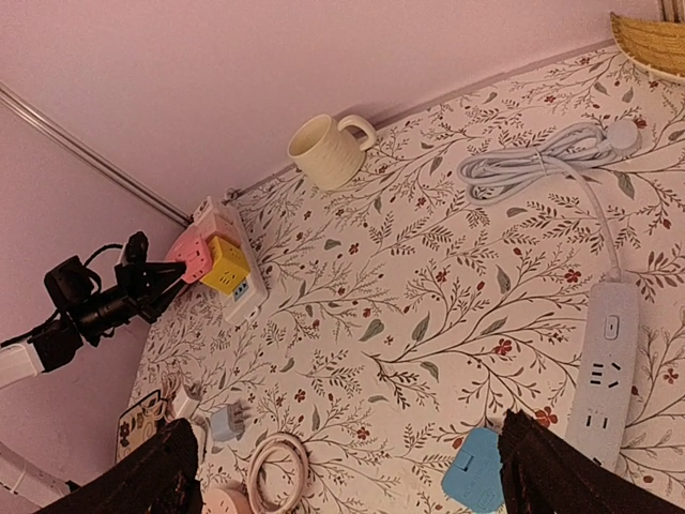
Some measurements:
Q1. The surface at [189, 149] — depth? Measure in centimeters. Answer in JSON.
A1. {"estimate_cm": 74.3}

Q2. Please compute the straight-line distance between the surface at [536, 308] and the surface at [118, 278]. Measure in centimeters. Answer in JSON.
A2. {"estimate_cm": 52.7}

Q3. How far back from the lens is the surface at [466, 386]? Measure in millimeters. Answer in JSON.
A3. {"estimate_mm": 302}

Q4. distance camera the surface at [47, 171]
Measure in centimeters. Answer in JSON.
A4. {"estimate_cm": 69.0}

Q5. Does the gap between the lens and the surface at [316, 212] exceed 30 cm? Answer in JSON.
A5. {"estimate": true}

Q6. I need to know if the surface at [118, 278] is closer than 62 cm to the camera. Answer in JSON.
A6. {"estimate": true}

